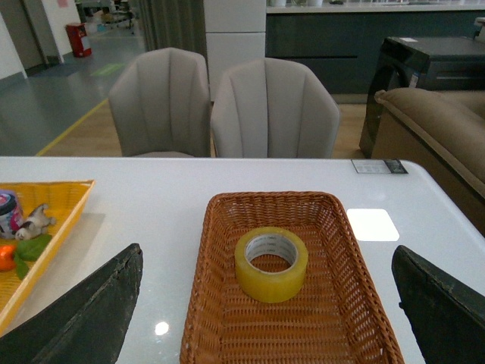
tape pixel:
[270, 264]
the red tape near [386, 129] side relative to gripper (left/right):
Not in the image
